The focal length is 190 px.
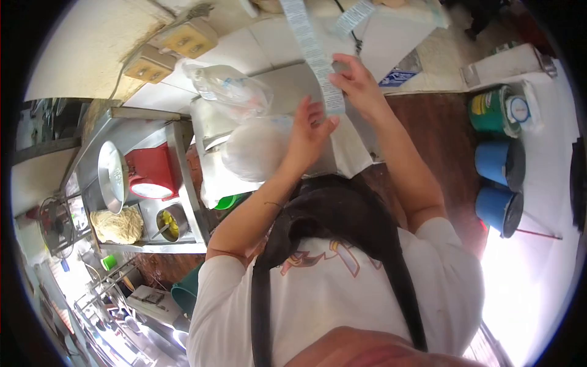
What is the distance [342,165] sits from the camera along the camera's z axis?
25.89 inches

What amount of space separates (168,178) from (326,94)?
75.4cm

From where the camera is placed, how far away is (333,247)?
25.0 cm

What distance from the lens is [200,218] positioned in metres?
0.761

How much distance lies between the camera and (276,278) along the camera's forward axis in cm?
22.6

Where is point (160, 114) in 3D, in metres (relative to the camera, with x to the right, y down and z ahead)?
(-0.593, -0.309, 0.612)

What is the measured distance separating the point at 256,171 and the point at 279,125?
0.422ft

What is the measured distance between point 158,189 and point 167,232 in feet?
0.812

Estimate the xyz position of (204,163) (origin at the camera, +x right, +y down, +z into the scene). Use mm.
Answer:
(-341, -83, 627)

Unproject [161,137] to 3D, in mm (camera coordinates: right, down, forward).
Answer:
(-629, -221, 684)

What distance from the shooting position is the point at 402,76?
93.1 cm

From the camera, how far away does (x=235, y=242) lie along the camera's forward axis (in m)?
0.331

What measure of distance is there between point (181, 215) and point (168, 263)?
71.22 inches

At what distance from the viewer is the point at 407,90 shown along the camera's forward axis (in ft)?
4.161

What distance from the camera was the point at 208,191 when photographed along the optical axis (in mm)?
706

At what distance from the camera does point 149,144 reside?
70.9 centimetres
